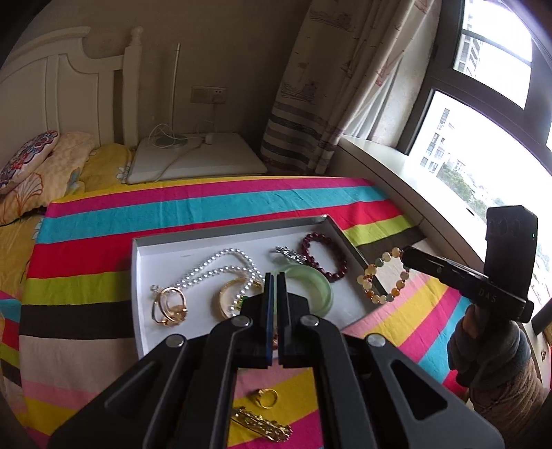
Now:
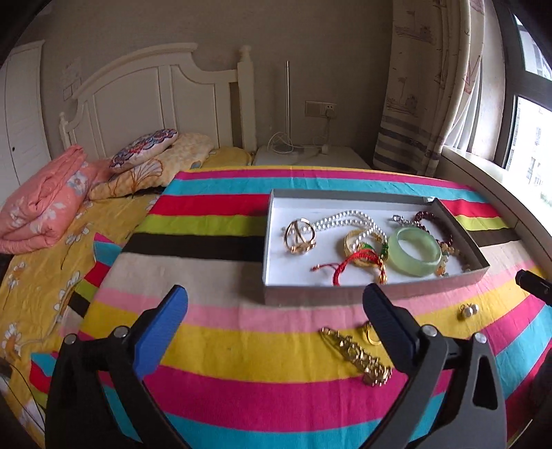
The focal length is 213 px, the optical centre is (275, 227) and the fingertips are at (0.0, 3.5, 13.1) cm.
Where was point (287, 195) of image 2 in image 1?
[153, 241]
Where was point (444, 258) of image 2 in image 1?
[336, 296]
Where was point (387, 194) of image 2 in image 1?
[269, 219]
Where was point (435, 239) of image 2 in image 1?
[325, 273]
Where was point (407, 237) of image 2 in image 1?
[292, 275]
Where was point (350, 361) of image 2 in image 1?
[249, 428]
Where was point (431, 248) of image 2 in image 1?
[320, 289]
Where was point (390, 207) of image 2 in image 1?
[273, 233]
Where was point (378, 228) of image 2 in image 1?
[258, 272]
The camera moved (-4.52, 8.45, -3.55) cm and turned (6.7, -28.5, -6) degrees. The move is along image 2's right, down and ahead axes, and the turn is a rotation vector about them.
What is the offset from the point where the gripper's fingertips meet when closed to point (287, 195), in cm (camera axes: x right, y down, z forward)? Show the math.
Same point in image 1: (153, 241)
Lens distortion: large, but it has little effect on this depth
Corrected for the turn = (153, 241) rotated by (-6.7, 28.5, 6) degrees = (268, 257)
Disparity in y = 257 − 195 = 62 px
Pixels from centre = 257 − 227 = 30 px
Depth = (focal length × move down − pixels from centre × move ahead) / disparity = (213 × 8.45 − 30 × (-3.55)) / 62 = (1799.85 − (-106.5)) / 62 = 1906.35 / 62 = 30.7 cm
Right of the camera ≈ 1.9 cm
Down from the camera ≈ -4.7 cm
Offset = (right, down, depth) − fingertips = (1.9, -4.7, 30.7) − (0.0, 3.5, 13.1) = (1.9, -8.2, 17.6) cm
Is that point where the fingertips would close? no
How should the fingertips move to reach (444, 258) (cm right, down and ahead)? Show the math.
Same point in image 1: (336, 296)
Lens distortion: large, but it has little effect on this depth
Corrected for the turn = (336, 296) rotated by (-6.7, 28.5, 6) degrees = (479, 371)
Disparity in y = 371 − 258 = 113 px
Pixels from centre = 371 − 227 = 144 px
Depth = (focal length × move down − pixels from centre × move ahead) / disparity = (213 × 8.45 − 144 × (-3.55)) / 113 = (1799.85 − (-511.2)) / 113 = 2311.05 / 113 = 20.5 cm
Right of the camera ≈ 21.6 cm
Down from the camera ≈ 3.9 cm
Offset = (right, down, depth) − fingertips = (21.6, 3.9, 20.5) − (0.0, 3.5, 13.1) = (21.6, 0.4, 7.4) cm
Is that point where the fingertips would close? no
